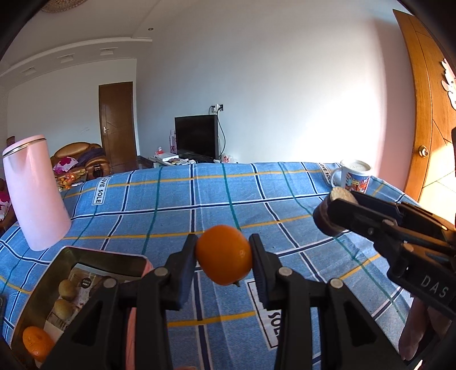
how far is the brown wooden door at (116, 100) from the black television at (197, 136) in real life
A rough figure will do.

3.11 m

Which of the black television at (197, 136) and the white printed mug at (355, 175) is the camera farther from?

The black television

